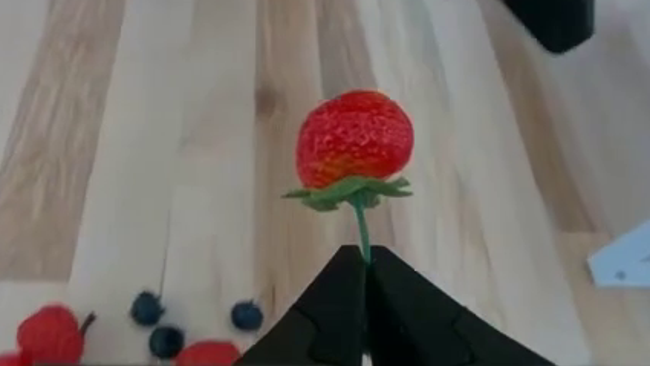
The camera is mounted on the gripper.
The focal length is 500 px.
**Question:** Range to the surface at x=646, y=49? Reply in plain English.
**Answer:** Seen from the camera, the surface at x=646, y=49 lies at a depth of 39.9cm.

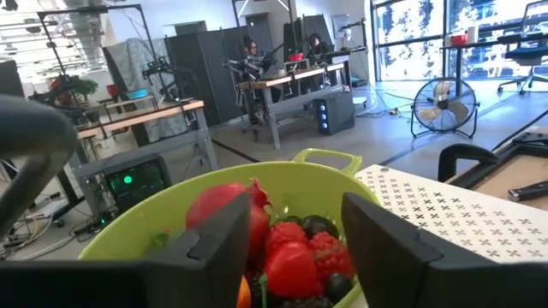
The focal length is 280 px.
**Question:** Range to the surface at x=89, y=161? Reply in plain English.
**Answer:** Seen from the camera, the surface at x=89, y=161 lies at a depth of 286.1cm.

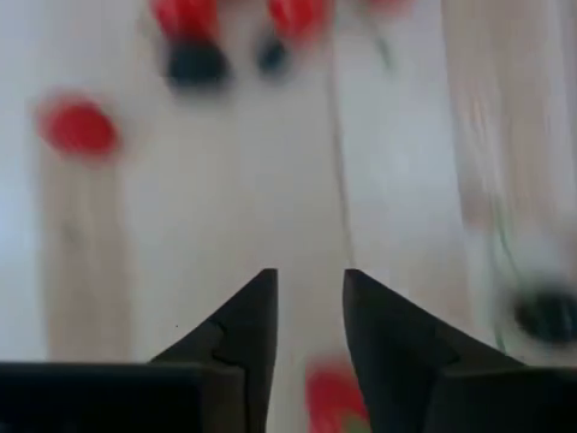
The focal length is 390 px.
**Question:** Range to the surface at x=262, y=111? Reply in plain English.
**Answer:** Seen from the camera, the surface at x=262, y=111 lies at a depth of 16.0cm.

